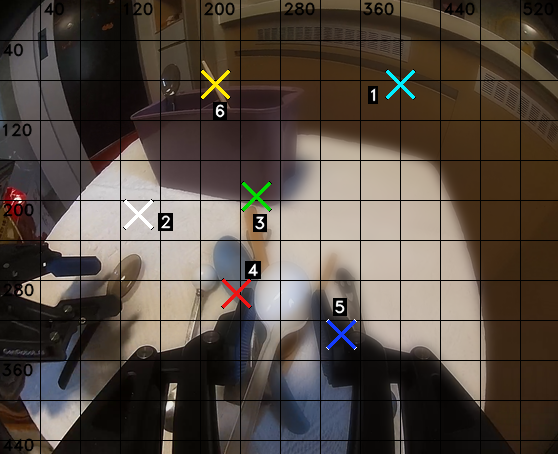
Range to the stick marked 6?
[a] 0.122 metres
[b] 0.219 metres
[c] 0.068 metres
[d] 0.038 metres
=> [b] 0.219 metres
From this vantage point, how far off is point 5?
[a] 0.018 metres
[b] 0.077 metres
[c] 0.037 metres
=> [b] 0.077 metres
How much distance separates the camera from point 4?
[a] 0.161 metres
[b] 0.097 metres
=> [a] 0.161 metres
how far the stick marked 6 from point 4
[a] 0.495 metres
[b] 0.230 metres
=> [b] 0.230 metres
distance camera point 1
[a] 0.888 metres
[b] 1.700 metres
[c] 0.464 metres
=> [c] 0.464 metres
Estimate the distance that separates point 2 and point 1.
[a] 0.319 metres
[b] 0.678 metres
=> [b] 0.678 metres
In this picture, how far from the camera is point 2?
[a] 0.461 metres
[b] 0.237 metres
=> [b] 0.237 metres
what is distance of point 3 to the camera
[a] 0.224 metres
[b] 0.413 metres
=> [a] 0.224 metres
